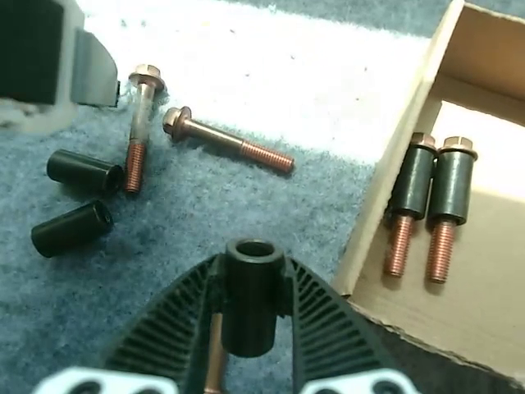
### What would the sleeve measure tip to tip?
Estimated 1.5 in.

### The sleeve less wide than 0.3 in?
No

